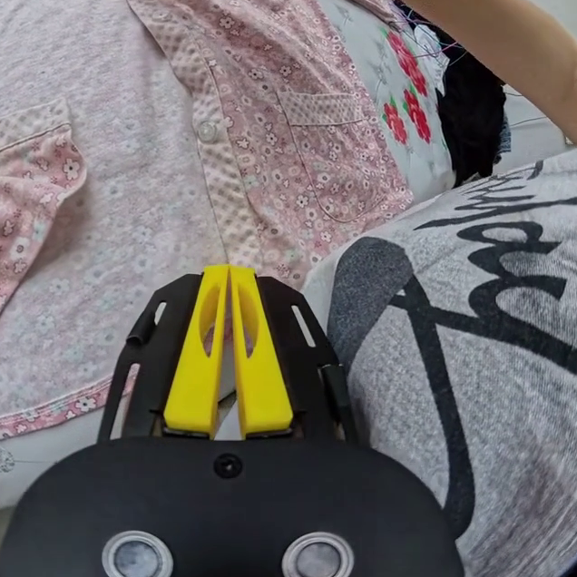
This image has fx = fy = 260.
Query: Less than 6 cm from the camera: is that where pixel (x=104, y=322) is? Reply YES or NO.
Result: NO
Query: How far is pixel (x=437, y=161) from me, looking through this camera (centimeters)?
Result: 47.6 cm
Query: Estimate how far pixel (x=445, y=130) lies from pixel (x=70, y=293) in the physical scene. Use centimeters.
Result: 82.7 cm
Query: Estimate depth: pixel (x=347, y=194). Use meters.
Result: 0.242 m
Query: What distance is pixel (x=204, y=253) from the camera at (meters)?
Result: 0.159 m
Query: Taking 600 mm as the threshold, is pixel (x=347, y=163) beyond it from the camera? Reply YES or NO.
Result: NO
